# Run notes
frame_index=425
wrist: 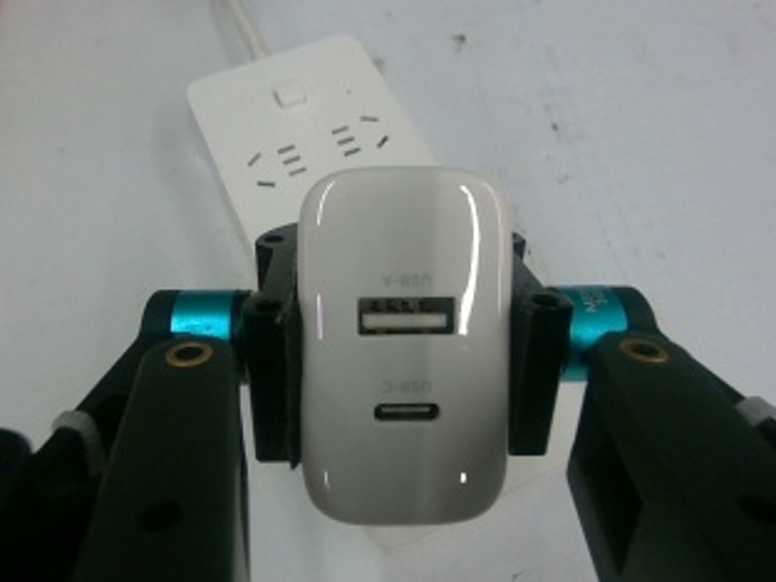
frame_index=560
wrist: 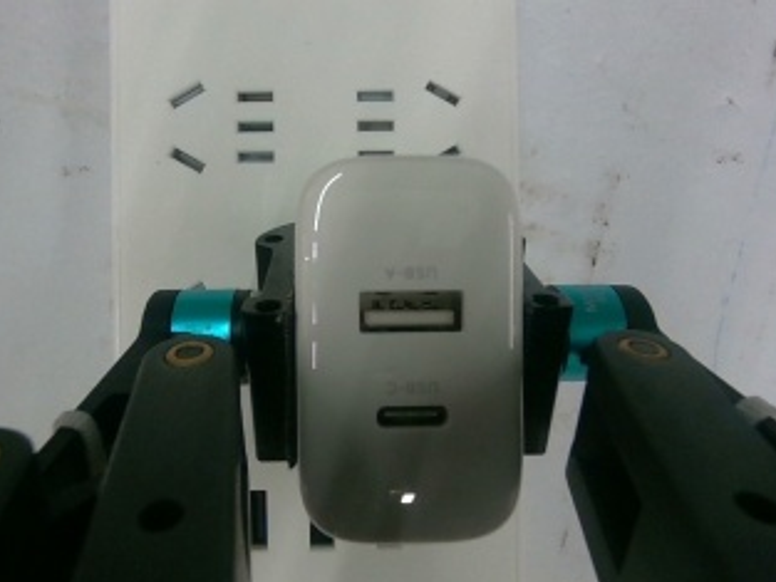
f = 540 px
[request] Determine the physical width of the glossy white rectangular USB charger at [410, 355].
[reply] I'd estimate 3.1 cm.
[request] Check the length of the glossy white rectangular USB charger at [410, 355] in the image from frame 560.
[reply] I'd say 5.3 cm.
